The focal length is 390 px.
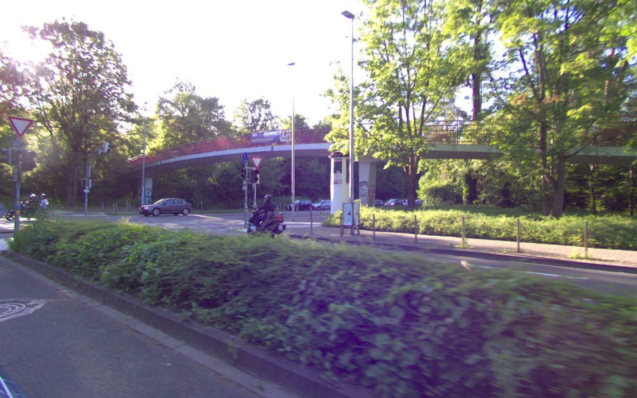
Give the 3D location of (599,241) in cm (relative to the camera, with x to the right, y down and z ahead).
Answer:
(839, 124, 1190)

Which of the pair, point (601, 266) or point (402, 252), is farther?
point (402, 252)

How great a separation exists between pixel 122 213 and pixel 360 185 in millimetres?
28506

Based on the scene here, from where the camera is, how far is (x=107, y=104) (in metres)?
41.8

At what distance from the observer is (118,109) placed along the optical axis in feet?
130

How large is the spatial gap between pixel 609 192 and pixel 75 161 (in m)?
45.5

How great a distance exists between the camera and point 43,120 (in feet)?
109

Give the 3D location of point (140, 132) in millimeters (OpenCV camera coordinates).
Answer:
(-21915, -7987, 46951)

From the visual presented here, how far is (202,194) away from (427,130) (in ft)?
109

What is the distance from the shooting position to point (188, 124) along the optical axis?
58.7 meters

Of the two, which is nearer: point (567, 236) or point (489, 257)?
point (489, 257)

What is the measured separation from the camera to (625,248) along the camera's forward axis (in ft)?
37.4

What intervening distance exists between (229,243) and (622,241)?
12443mm

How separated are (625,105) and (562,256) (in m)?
4.34

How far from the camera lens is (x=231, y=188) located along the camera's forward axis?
156ft

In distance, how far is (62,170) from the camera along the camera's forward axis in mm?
40722

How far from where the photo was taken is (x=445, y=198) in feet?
113

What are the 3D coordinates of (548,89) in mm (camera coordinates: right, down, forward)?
(8027, -3700, 13659)

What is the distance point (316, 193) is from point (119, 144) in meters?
30.8

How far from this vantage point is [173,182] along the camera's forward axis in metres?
54.4

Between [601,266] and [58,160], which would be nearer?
[601,266]

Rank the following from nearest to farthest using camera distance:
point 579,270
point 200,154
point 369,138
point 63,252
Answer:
point 63,252 < point 579,270 < point 369,138 < point 200,154

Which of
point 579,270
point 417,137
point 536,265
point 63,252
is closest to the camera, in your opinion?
point 63,252
